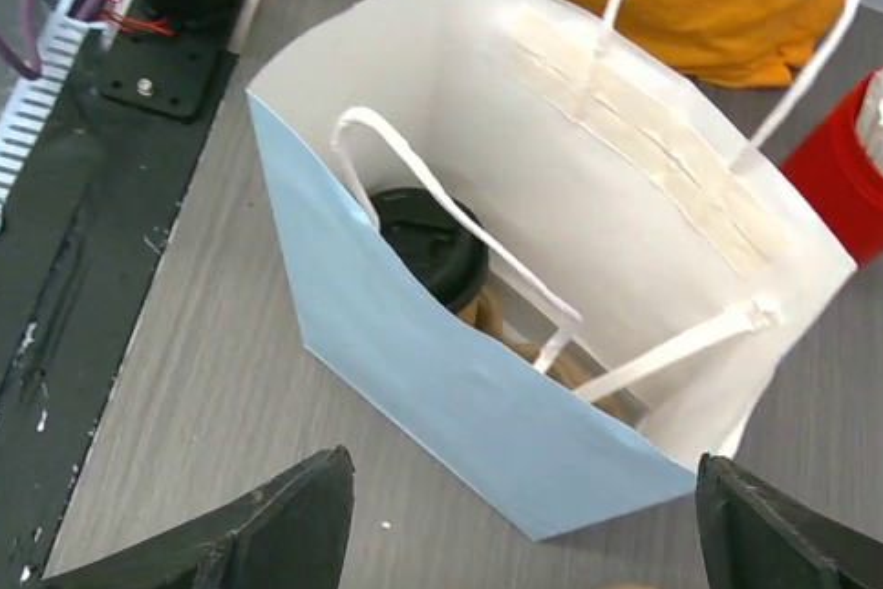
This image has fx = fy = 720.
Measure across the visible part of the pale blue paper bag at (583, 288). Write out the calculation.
Actual size: about 21.2 cm
Edges: (293, 42), (742, 423)
Size in pixels = sqrt((742 - 293)^2 + (423 - 42)^2) = 589 px
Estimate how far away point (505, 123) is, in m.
0.36
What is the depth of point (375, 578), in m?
0.47
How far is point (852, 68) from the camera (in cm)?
67.8
